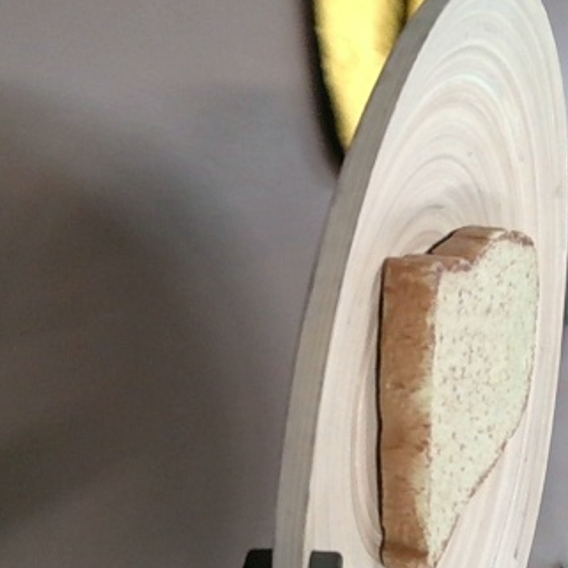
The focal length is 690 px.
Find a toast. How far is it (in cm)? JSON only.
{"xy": [464, 386], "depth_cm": 25.2}
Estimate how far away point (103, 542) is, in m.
0.31
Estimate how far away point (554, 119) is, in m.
0.30
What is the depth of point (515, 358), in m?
0.30
